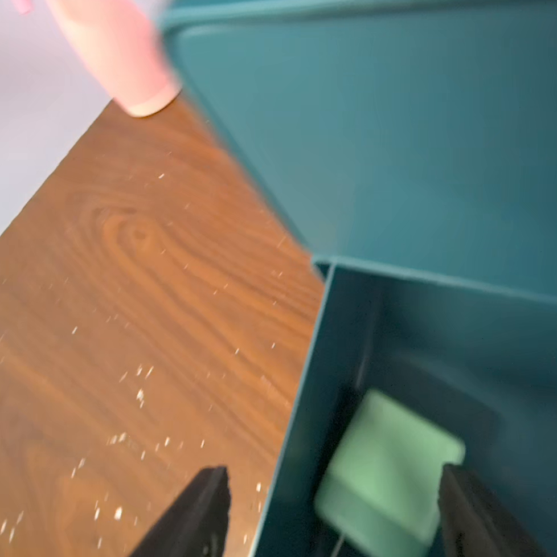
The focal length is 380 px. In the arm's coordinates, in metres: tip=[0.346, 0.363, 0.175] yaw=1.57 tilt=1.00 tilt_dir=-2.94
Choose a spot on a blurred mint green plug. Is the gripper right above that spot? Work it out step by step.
Blurred mint green plug: pixel (390, 491)
Where the gripper would land: (366, 495)
Gap right in the image ≈ 0.009 m
Gap up in the image ≈ 0.001 m
Image right, in the arm's axes = (cos(yaw), sin(yaw)) = (cos(1.57), sin(1.57)) = (0.001, 1.000)
Image up, in the arm's axes = (-sin(yaw), cos(yaw)) = (-1.000, 0.001)
Move = gap right · image right + gap up · image up = 0.009 · (0.001, 1.000) + 0.001 · (-1.000, 0.001) = (-0.001, 0.009) m
Target = tip + move = (0.346, 0.363) + (-0.001, 0.009) = (0.345, 0.372) m
Distance to move = √((-0.001)² + 0.009²) = 0.009 m
Lined up (within 0.02 m)? 0.009 < 0.02, so yes
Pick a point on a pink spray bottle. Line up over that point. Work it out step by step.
Pink spray bottle: pixel (103, 29)
Where the gripper would land: (366, 495)
Gap right in the image ≈ -0.239 m
Gap up in the image ≈ 0.373 m
Image right, in the arm's axes = (cos(yaw), sin(yaw)) = (cos(1.57), sin(1.57)) = (0.001, 1.000)
Image up, in the arm's axes = (-sin(yaw), cos(yaw)) = (-1.000, 0.001)
Move = gap right · image right + gap up · image up = -0.239 · (0.001, 1.000) + 0.373 · (-1.000, 0.001) = (-0.373, -0.239) m
Target = tip + move = (0.346, 0.363) + (-0.373, -0.239) = (-0.027, 0.124) m
Distance to move = √((-0.373)² + (-0.239)²) = 0.443 m
Lined up already (within 0.02 m)? 0.443 ≥ 0.02, so no
